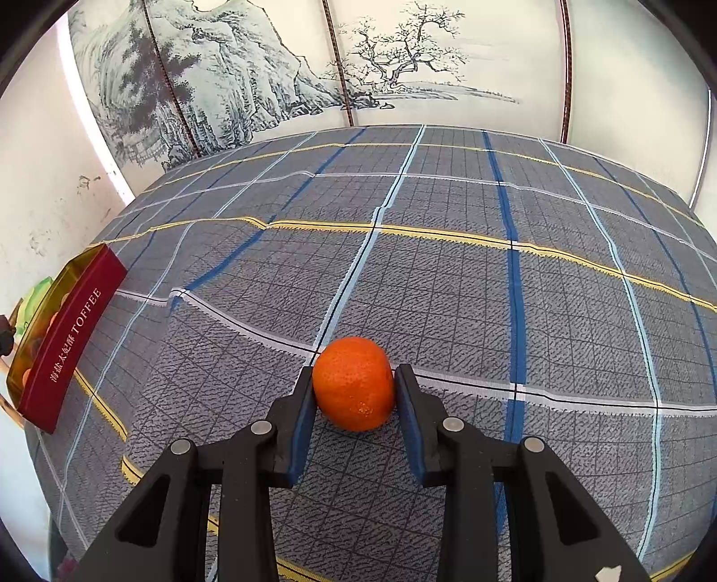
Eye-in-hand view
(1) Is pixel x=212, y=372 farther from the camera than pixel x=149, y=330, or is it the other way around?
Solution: Pixel x=149, y=330.
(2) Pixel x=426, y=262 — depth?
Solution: ~0.175 m.
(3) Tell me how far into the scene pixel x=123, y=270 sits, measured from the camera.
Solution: ~0.255 m.
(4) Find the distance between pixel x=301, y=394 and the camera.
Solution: ~0.098 m.
